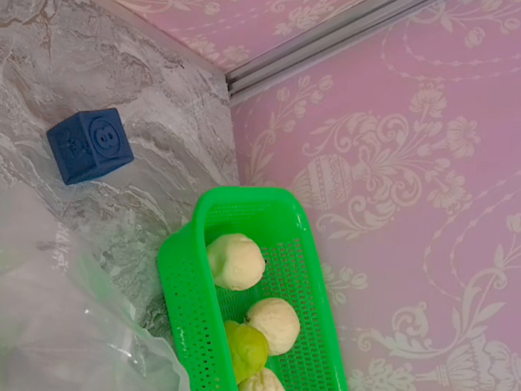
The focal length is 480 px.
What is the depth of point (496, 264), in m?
0.597
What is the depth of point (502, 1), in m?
0.611
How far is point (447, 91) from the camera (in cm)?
64.4
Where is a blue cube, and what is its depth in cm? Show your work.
Location: (91, 150)
Opposite edges: (53, 156), (124, 132)
Apparent span = √((124 − 53)² + (156 − 132)²) = 75 px
Actual span ≈ 7.4 cm
Depth = focal length × actual span / apparent span = 480 × 7.4 / 75 = 47.4 cm
